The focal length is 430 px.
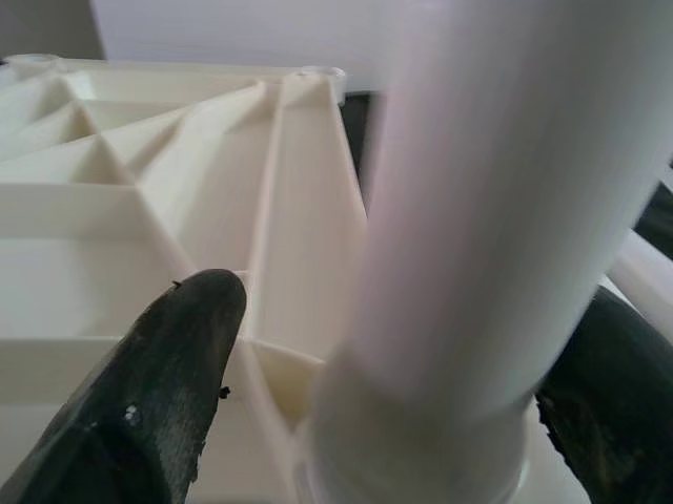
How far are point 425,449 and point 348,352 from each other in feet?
0.06

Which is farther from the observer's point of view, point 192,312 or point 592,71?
point 192,312

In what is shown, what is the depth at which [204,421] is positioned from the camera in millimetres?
70

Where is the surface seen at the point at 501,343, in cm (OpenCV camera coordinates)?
(2.4, 1.5, 6.2)

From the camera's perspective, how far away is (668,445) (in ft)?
0.17

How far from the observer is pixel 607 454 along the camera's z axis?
63mm

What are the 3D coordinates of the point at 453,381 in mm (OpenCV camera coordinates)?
(18, 21, 63)

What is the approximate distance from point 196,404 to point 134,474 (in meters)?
0.01

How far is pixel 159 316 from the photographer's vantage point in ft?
0.23

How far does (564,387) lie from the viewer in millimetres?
68

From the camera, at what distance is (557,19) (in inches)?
1.97

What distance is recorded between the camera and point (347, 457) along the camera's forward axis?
70 mm

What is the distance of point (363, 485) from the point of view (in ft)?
0.22

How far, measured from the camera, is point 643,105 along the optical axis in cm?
5.4

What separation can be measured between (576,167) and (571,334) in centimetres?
2.7

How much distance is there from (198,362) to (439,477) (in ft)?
0.14

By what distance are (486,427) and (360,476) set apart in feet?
0.07

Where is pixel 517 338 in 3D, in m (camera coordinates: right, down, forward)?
(0.027, 0.014, 0.062)

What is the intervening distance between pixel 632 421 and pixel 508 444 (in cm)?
1.9
